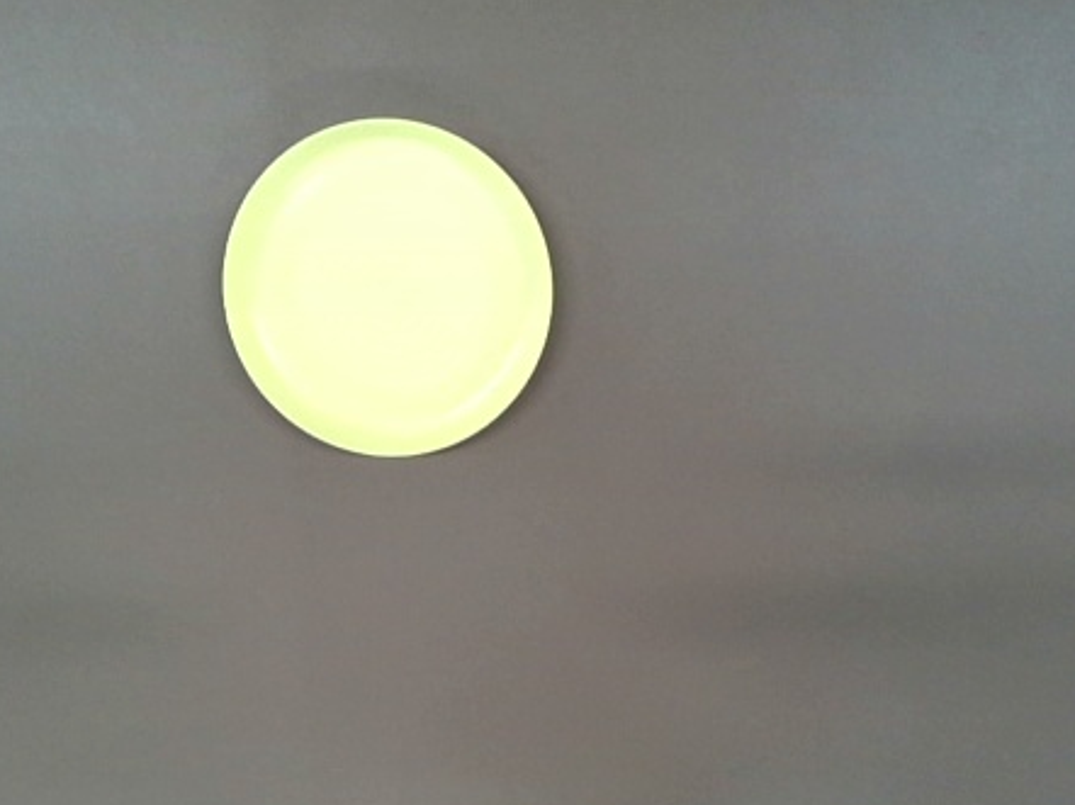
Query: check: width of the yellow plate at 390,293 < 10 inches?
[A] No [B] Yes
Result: B
